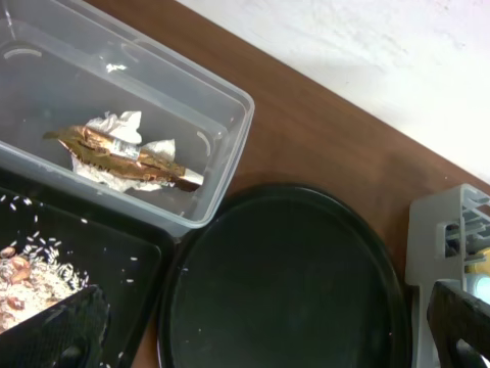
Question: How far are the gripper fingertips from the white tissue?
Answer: 0.350 meters

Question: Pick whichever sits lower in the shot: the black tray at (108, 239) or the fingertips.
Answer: The fingertips

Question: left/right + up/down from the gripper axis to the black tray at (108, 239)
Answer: Left by 0.187 meters / down by 0.151 meters

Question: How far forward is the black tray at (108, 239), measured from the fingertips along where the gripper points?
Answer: 0.241 meters

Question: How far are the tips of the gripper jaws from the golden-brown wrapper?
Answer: 0.330 meters

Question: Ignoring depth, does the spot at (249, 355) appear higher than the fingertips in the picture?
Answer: No

